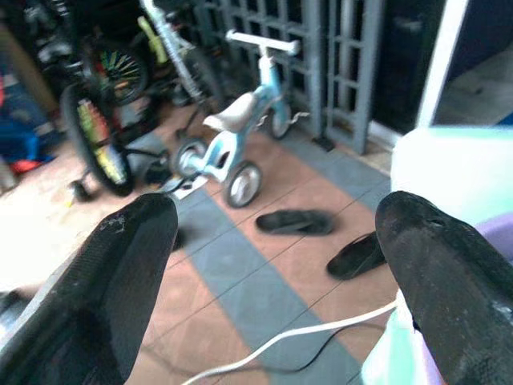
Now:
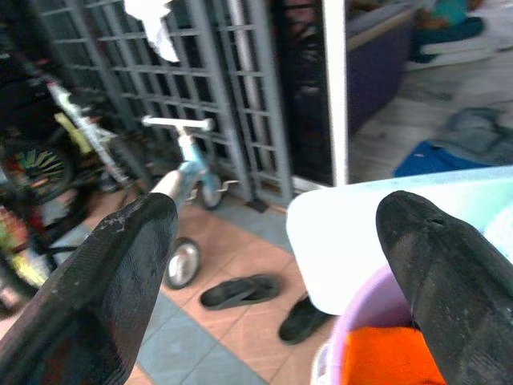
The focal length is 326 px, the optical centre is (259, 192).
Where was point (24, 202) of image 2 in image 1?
[107, 101]
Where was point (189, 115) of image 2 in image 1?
[273, 35]
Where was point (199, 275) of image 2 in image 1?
[258, 199]
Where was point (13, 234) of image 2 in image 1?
[96, 129]
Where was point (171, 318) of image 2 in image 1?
[226, 233]
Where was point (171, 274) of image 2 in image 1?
[233, 193]
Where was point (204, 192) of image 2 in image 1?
[274, 120]
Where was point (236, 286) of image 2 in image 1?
[291, 217]
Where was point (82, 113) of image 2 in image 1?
[165, 19]
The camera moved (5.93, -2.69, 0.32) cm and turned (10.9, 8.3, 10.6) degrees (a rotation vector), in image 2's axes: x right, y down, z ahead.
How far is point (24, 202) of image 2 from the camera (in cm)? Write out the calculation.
In image 1: (107, 101)
Lens distortion: small
With the camera's turn undone = (107, 101) rotated by (-10.9, -8.3, -10.6) degrees = (41, 195)
Disparity in x = 41 - 24 = 17 px
Pixels from centre = 41 - 259 = -218 px
Depth = (focal length × move right - pixels from centre × move ahead) / disparity = (326 × 5.93 - (-218) × 0.32) / 17 = (1933.18 - (-69.76)) / 17 = 2002.94 / 17 = 117.8 cm
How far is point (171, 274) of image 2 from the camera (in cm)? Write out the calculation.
In image 1: (233, 193)
Lens distortion: small
With the camera's turn undone = (233, 193) rotated by (-10.9, -8.3, -10.6) degrees = (190, 266)
Disparity in x = 190 - 171 = 19 px
Pixels from centre = 190 - 259 = -69 px
Depth = (focal length × move right - pixels from centre × move ahead) / disparity = (326 × 5.93 - (-69) × 0.32) / 19 = (1933.18 - (-22.08)) / 19 = 1955.26 / 19 = 102.9 cm
